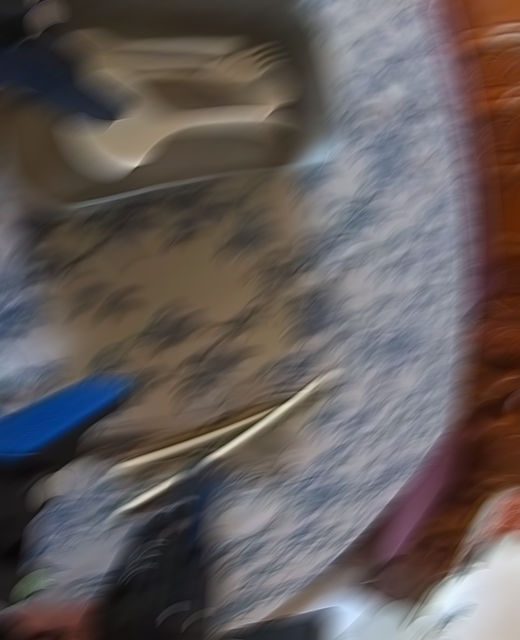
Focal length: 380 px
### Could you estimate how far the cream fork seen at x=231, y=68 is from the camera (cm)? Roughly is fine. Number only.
21

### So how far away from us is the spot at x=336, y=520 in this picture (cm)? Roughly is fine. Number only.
44

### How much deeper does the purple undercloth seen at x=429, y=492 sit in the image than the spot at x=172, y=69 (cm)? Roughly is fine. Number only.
89

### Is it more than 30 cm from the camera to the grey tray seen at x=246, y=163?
No.

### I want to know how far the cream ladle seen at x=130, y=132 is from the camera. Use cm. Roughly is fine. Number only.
17

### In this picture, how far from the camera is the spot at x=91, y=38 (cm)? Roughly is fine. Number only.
14

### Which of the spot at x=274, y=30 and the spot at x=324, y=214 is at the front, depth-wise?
spot at x=274, y=30

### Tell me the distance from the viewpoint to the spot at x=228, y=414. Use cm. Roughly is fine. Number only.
28

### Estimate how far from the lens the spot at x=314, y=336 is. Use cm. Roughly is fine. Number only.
33

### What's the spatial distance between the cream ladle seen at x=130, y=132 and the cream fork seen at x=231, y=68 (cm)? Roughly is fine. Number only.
9

